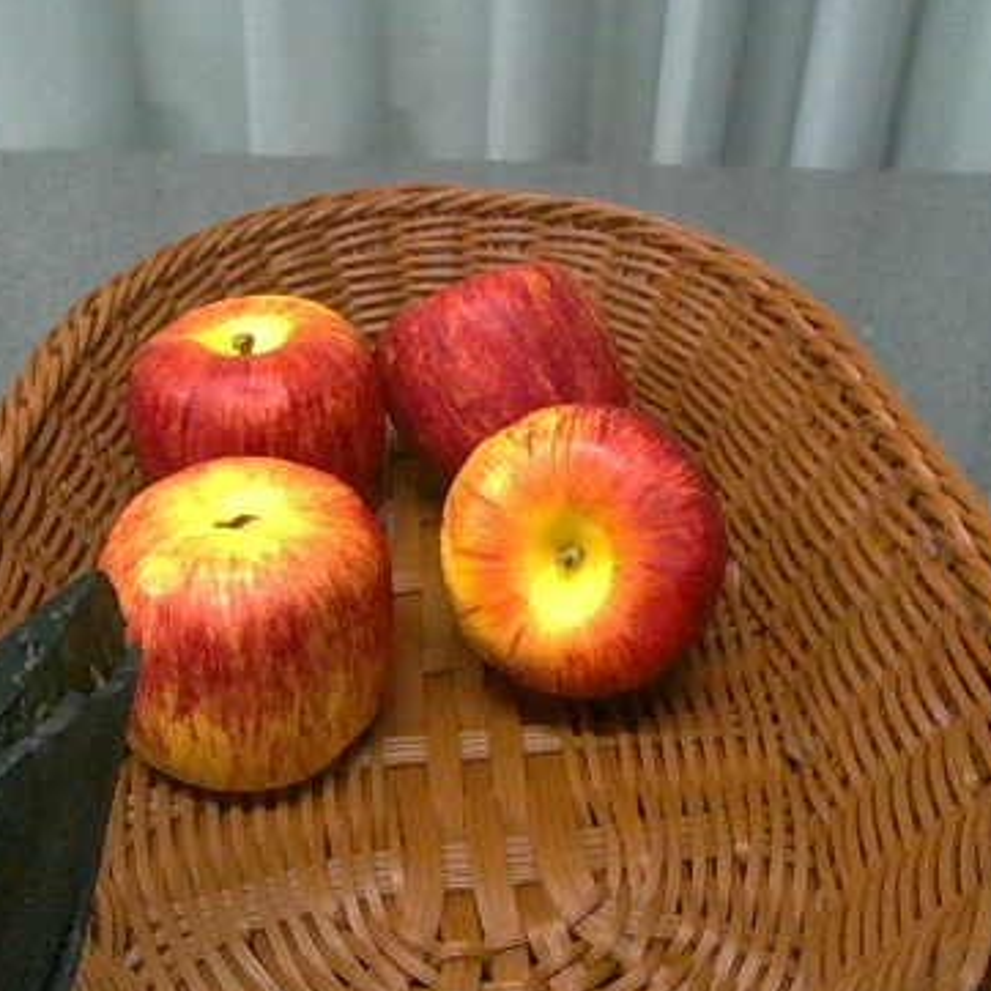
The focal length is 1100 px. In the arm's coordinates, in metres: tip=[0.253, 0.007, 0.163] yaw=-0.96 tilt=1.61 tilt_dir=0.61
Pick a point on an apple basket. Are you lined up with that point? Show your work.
Apple basket: pixel (819, 814)
Going straight down, the gripper lands: below the picture
Error right in the picture ~ 0.075 m
Error up in the picture ~ 0.088 m
Picture right, in the arm's axes = (cos(yaw), sin(yaw)) = (cos(-0.96), sin(-0.96)) = (0.574, -0.819)
Picture up, in the arm's axes = (-sin(yaw), cos(yaw)) = (0.819, 0.574)
Move = error right * picture right + error up * picture up = 0.075 * (0.574, -0.819) + 0.088 * (0.819, 0.574) = (0.115, -0.011) m
New position = tip + move = (0.253, 0.007) + (0.115, -0.011) = (0.368, -0.004) m
Length of the move = sqrt(0.115**2 + (-0.011)**2) = 0.116 m
Lined up (within 0.02 m)? 0.116 >= 0.02, so no
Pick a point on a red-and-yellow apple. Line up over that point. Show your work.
Red-and-yellow apple: pixel (253, 376)
Going straight down, the gripper lands: below the picture
Error right in the picture ~ -0.060 m
Error up in the picture ~ 0.173 m
Picture right, in the arm's axes = (cos(yaw), sin(yaw)) = (cos(-0.96), sin(-0.96)) = (0.574, -0.819)
Picture up, in the arm's axes = (-sin(yaw), cos(yaw)) = (0.819, 0.574)
Move = error right * picture right + error up * picture up = -0.060 * (0.574, -0.819) + 0.173 * (0.819, 0.574) = (0.107, 0.148) m
New position = tip + move = (0.253, 0.007) + (0.107, 0.148) = (0.360, 0.155) m
Length of the move = sqrt(0.107**2 + 0.148**2) = 0.183 m
Lined up before the move (within 0.02 m)? 0.183 >= 0.02, so no
